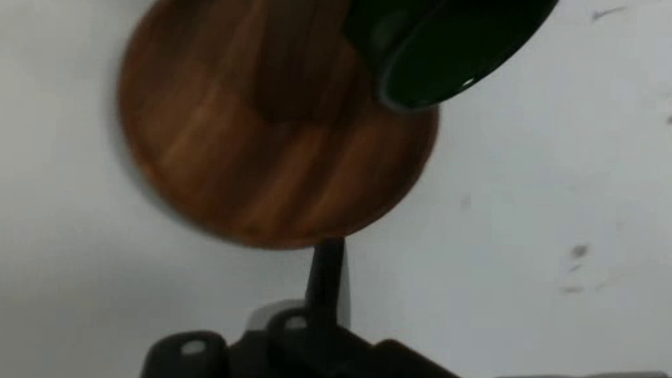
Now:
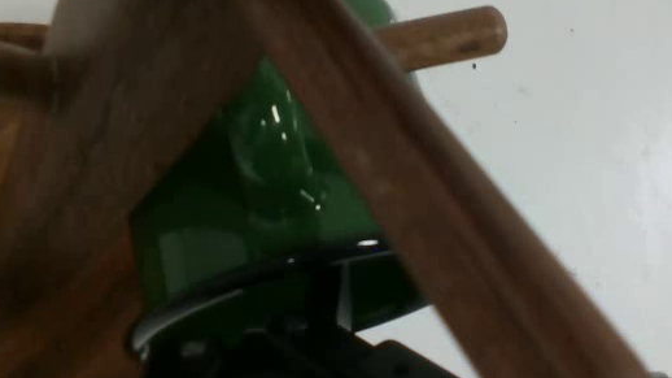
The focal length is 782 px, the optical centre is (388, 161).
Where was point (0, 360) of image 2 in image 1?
[299, 164]
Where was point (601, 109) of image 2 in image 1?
out of view
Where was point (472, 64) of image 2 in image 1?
out of view
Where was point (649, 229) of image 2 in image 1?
out of view
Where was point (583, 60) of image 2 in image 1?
out of view
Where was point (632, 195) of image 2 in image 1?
out of view
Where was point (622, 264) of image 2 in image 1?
out of view
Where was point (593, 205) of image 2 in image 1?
out of view
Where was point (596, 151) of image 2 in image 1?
out of view
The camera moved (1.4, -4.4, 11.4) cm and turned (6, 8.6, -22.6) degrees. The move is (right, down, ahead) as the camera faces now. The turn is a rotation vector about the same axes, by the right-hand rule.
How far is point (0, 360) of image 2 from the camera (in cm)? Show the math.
Match in image 1: (299, 164)
Lens distortion: small
Corrected for the turn = (299, 164) rotated by (-6, -8.6, 22.6) degrees = (169, 186)
Shift in y = 186 - 360 = -174 px
Pixels from centre = 186 - 161 = 25 px
Depth = (focal length * move down - pixels from centre * move ahead) / shift = (782 * (-4.4) - 25 * 11.4) / (-174) = (-3440.8 - 285) / (-174) = -3725.8 / (-174) = 21.4 cm
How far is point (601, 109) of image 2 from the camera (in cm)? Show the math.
Match in image 1: out of view, so can't triangulate
Depth by eye: about 44.0 cm
